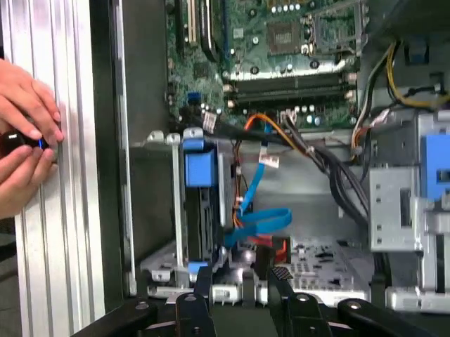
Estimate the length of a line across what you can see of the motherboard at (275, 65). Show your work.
Physical span: about 24.7 cm
Edges: (167, 65), (358, 65)
Span in the image = 358 - 167 = 191 px
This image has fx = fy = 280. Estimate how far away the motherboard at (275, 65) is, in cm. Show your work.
Depth = focal length * physical span / span in the image = 280 * 24.7 / 191 = 36.2 cm
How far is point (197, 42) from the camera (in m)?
0.371
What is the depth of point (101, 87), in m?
0.234
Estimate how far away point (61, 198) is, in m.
0.449
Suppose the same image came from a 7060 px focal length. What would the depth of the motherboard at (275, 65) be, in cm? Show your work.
Depth = focal length * physical span / span in the image = 7060 * 24.7 / 191 = 913.0 cm
